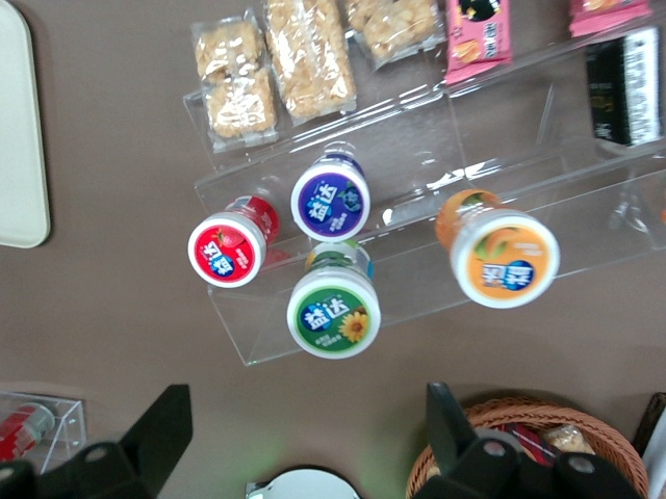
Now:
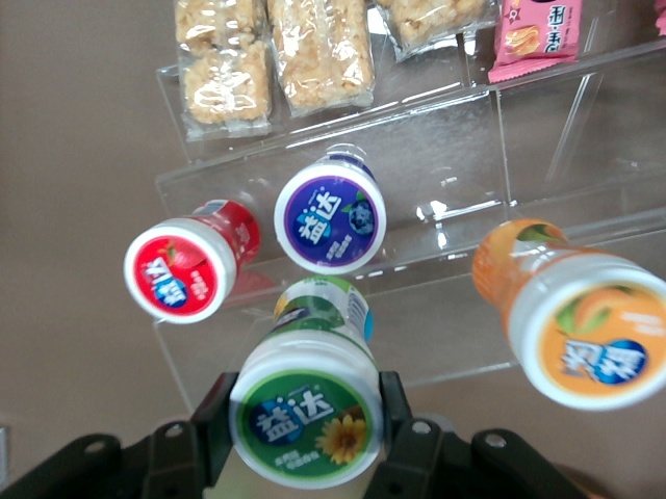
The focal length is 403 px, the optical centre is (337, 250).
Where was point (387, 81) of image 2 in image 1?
[367, 89]
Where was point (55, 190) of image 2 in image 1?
[106, 201]
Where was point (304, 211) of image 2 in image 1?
[311, 199]
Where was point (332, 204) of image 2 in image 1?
[330, 192]
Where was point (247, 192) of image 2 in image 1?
[265, 189]
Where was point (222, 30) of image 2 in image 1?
[233, 63]
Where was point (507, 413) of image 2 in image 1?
[492, 351]
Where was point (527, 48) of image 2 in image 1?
[470, 56]
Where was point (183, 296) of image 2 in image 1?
[231, 268]
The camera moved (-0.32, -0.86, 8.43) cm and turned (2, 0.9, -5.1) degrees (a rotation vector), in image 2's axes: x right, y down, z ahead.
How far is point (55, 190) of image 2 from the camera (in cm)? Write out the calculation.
Same point in image 1: (106, 201)
Lens distortion: small
Without the rotation = (106, 201) rotated by (-2, -0.9, 5.1) degrees = (103, 194)
Disparity in x = 103 - 55 = 48 px
Pixels from centre = 103 - 337 = -234 px
Depth = (focal length * move right - pixels from centre * move ahead) / disparity = (403 * (-0.32) - (-234) * 8.43) / 48 = (-128.96 - (-1972.62)) / 48 = 1843.66 / 48 = 38.4 cm
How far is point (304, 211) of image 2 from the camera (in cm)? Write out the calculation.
Same point in image 1: (311, 199)
Lens distortion: small
Without the rotation = (311, 199) rotated by (-2, -0.9, 5.1) degrees = (309, 211)
Disparity in x = 309 - 304 = 5 px, too small to triangulate
Depth ~ 19.3 cm
